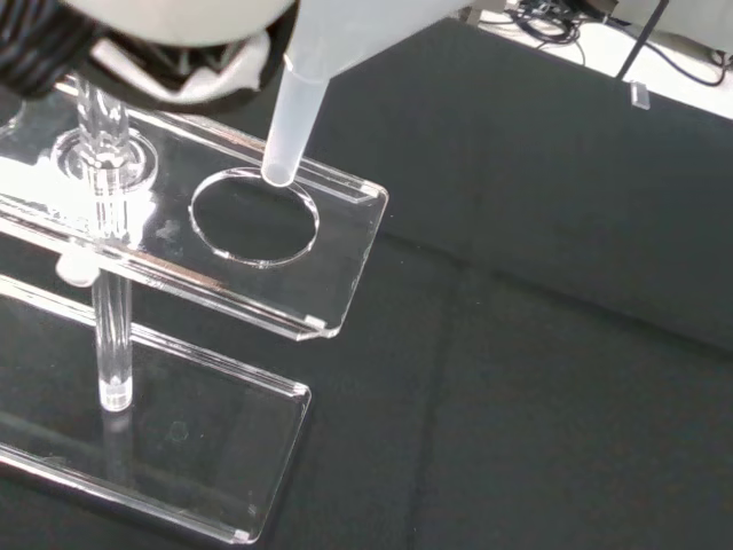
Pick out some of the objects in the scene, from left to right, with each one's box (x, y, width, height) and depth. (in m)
1. small clear plastic piece: [0, 81, 387, 259]; 0.255 m
2. small clear plastic piece: [0, 276, 310, 268]; 0.384 m
3. clear acrylic rack: [0, 78, 387, 466]; 0.381 m
4. clear glass test tube: [77, 79, 56, 332]; 0.233 m
5. small clear plastic piece: [630, 80, 21, 30]; 0.737 m

